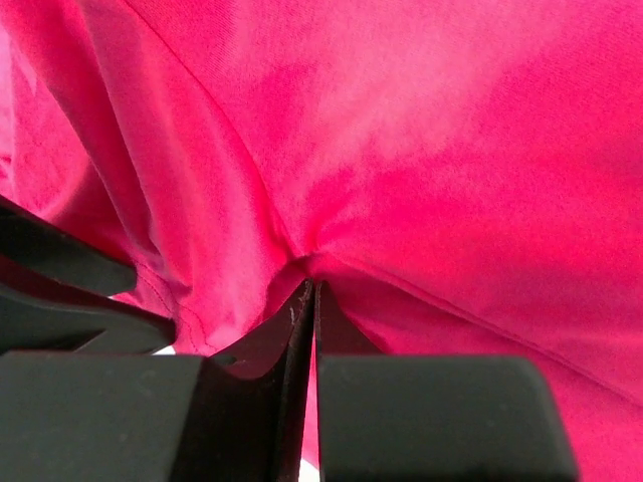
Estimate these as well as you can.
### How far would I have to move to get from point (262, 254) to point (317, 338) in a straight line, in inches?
approximately 2.2 inches

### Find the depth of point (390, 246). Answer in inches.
approximately 4.8 inches

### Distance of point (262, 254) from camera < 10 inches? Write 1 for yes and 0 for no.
1

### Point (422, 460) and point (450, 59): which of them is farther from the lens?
point (450, 59)

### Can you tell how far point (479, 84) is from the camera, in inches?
approximately 3.8 inches

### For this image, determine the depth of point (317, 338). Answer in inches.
approximately 3.6 inches

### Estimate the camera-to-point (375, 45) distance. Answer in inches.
approximately 4.2 inches

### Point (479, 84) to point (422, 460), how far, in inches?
approximately 3.6 inches

